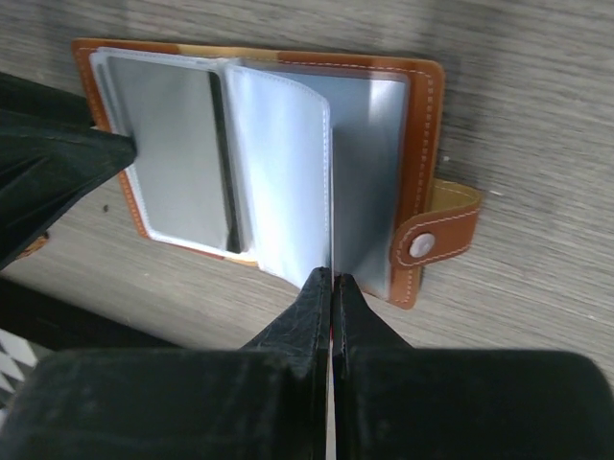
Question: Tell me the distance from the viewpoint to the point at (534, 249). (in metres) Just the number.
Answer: 0.148

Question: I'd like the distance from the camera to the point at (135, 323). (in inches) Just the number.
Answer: 12.1

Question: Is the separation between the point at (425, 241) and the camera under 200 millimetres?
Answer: Yep

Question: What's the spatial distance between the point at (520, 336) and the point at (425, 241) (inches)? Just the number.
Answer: 3.0

